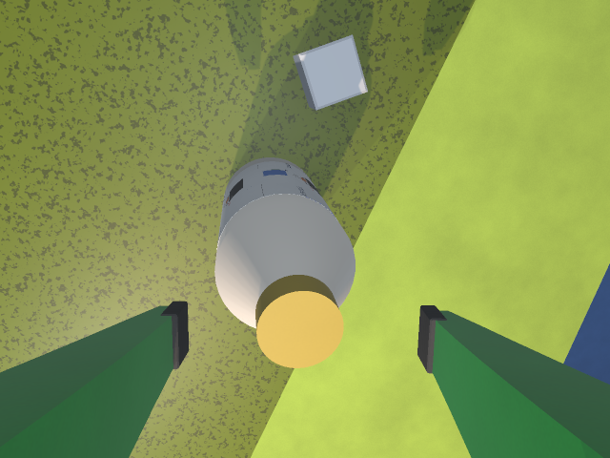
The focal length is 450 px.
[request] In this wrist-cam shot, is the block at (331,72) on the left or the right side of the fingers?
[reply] Right for the block at (331,72).
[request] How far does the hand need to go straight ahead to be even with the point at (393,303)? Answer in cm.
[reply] Approx. 17 centimeters.
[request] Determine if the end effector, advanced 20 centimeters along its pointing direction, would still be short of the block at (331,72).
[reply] Nope
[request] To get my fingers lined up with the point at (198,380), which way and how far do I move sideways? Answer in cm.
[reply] From here, 8 centimeters to the left.
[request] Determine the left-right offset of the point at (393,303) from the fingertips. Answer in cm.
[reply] Looks like 7 centimeters to the right.
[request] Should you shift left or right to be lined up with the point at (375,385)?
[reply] Right, judging by the image.
